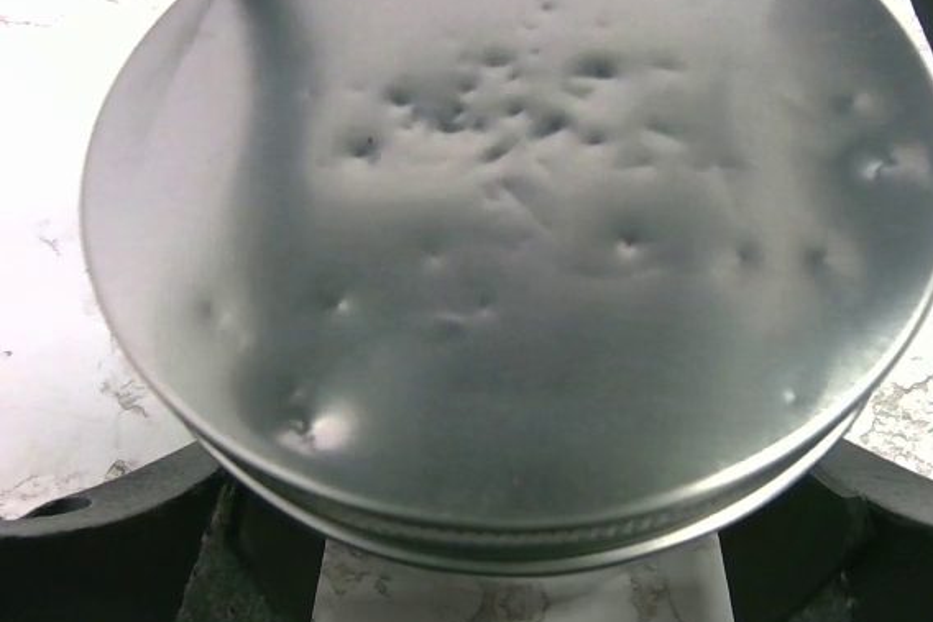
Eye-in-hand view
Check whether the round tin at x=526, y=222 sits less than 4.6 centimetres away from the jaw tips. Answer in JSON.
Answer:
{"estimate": false}
